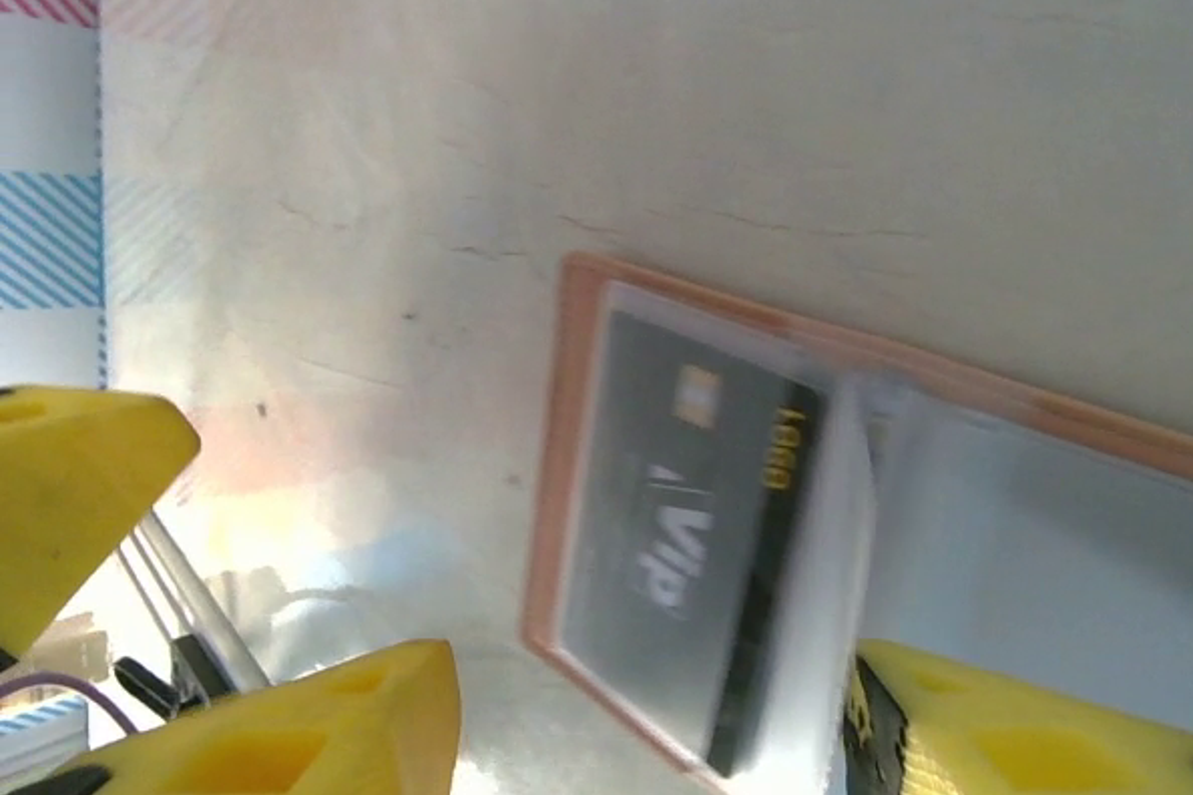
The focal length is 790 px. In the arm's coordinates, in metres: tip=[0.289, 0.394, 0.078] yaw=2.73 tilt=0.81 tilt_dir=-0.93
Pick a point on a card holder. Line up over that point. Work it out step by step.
Card holder: pixel (553, 504)
Where the gripper would land: (883, 556)
Offset right in the image ≈ -0.088 m
Offset up in the image ≈ -0.005 m, ignoring height (the point only appears above the landing spot because of the viewpoint)
Image right, in the arm's axes = (cos(yaw), sin(yaw)) = (cos(2.73), sin(2.73)) = (-0.916, 0.400)
Image up, in the arm's axes = (-sin(yaw), cos(yaw)) = (-0.400, -0.916)
Move = offset right × image right + offset up × image up = -0.088 × (-0.916, 0.400) + (-0.005) × (-0.400, -0.916) = (0.083, -0.031) m
New position = tip + move = (0.289, 0.394) + (0.083, -0.031) = (0.372, 0.363) m
Length of the move = √(0.083² + (-0.031)²) = 0.089 m
Already lined up (within 0.02 m)? 0.089 ≥ 0.02, so no
